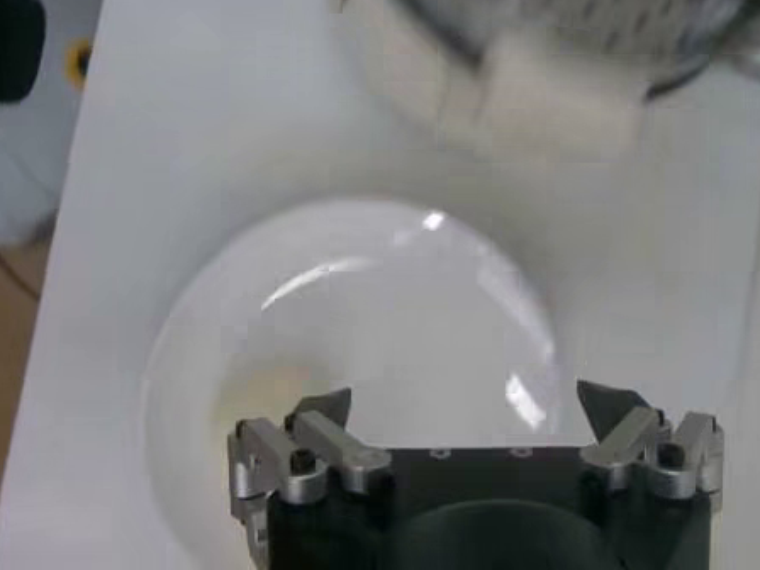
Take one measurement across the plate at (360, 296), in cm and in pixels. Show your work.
True size ≈ 30.0 cm
Edges: (142, 441), (526, 282)
Apparent size = √((526 − 142)² + (441 − 282)²) = 416 px
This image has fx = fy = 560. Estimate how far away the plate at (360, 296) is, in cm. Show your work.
Depth = focal length × true size ÷ apparent size = 560 × 30.0 ÷ 416 = 40.4 cm
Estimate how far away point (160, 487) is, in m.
0.386
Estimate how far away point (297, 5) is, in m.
0.427
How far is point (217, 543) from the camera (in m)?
0.399
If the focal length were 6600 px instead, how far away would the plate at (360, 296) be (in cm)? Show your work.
Depth = focal length × true size ÷ apparent size = 6600 × 30.0 ÷ 416 = 476.0 cm
